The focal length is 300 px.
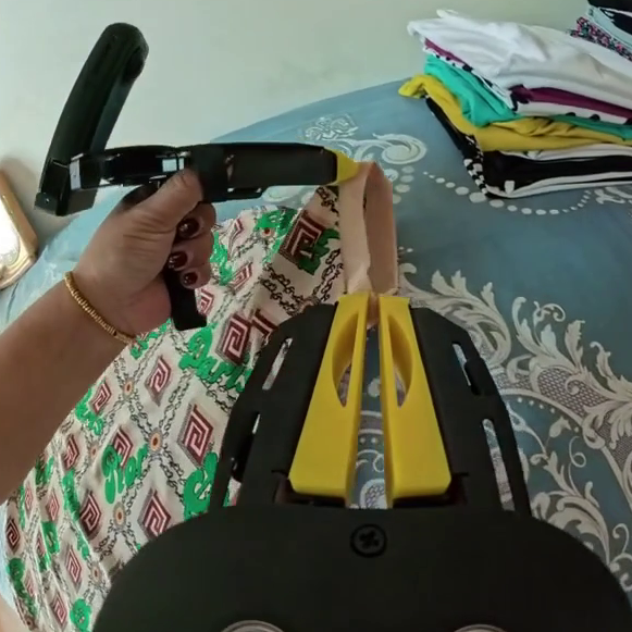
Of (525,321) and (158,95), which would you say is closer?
(525,321)

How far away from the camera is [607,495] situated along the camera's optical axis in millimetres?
126

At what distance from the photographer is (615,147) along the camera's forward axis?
0.739ft

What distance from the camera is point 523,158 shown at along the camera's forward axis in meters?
0.273

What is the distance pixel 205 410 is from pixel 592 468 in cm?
33.7

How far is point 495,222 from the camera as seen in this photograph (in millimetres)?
288

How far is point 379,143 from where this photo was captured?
0.456 metres

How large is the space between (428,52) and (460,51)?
0.605ft

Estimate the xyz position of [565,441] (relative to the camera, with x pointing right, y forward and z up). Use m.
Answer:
(0.176, 0.160, -0.095)

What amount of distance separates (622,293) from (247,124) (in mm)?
867

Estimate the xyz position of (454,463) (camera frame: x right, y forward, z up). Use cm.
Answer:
(3.0, 5.9, -3.4)

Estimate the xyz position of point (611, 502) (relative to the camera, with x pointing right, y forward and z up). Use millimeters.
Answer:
(202, 122, -139)

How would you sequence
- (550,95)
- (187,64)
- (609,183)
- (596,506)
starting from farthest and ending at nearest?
(187,64)
(609,183)
(550,95)
(596,506)

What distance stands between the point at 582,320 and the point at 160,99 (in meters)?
0.975

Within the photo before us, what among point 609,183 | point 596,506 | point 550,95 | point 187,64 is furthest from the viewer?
point 187,64

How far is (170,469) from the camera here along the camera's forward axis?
0.265 metres

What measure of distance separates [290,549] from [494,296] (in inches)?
10.51

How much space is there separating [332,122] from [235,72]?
320 millimetres

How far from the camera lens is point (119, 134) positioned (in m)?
0.687

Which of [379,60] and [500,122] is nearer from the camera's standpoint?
[500,122]

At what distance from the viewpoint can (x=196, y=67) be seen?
58.7 cm

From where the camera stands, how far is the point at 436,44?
0.333 meters

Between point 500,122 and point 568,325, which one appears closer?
point 568,325
